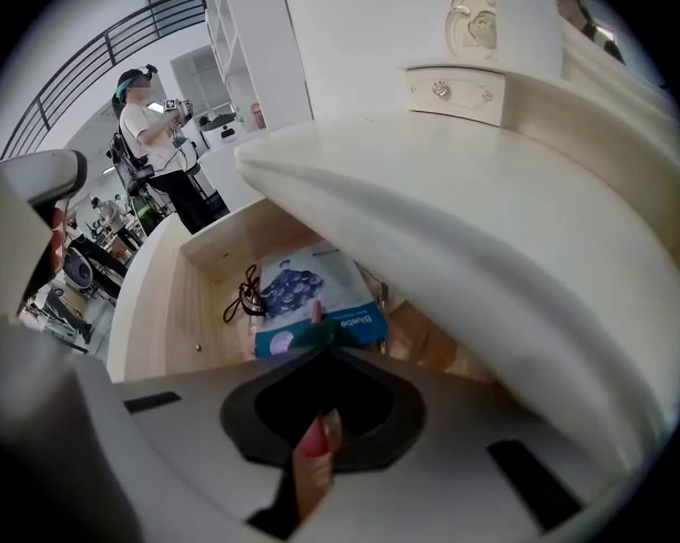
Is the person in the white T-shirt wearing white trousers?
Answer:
No, the person's trousers are black.
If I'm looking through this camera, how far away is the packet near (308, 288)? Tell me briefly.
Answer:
7 inches.
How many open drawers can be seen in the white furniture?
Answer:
There is one open drawer.
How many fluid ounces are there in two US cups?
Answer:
There are 16 fluid ounces in two US cups.
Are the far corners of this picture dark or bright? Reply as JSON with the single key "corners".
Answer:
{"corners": "dark"}
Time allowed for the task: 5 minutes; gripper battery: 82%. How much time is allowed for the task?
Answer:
The time allowed for the task is 5 minutes.
